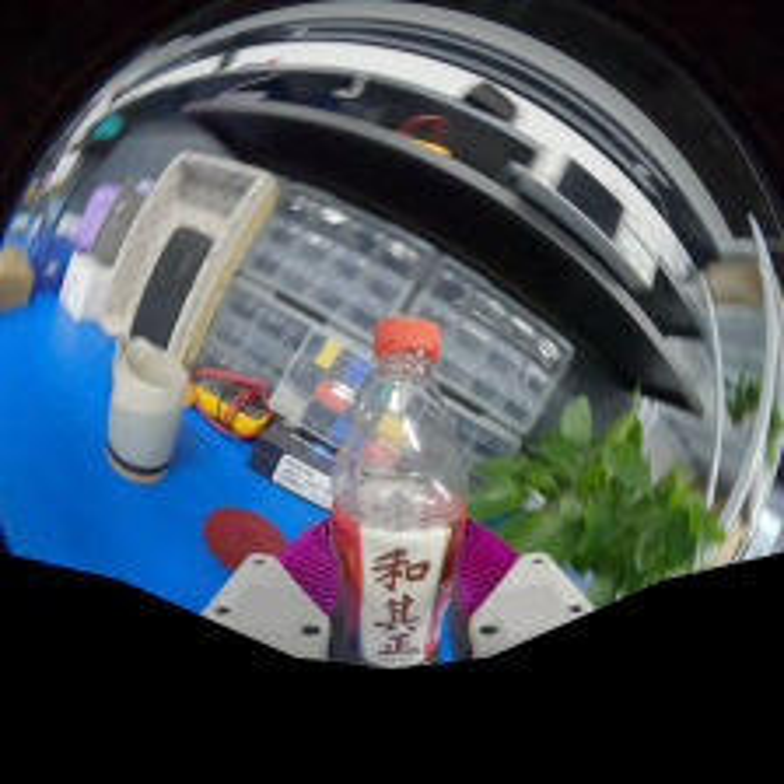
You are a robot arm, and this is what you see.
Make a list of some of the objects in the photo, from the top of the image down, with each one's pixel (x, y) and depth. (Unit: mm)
1. beige plastic basket: [225, 201]; 382 mm
2. clear plastic storage box: [344, 264]; 428 mm
3. clear plastic storage box: [253, 330]; 443 mm
4. clear plastic storage box: [495, 355]; 466 mm
5. yellow multimeter: [215, 397]; 361 mm
6. black box: [295, 460]; 339 mm
7. red round coaster: [232, 533]; 228 mm

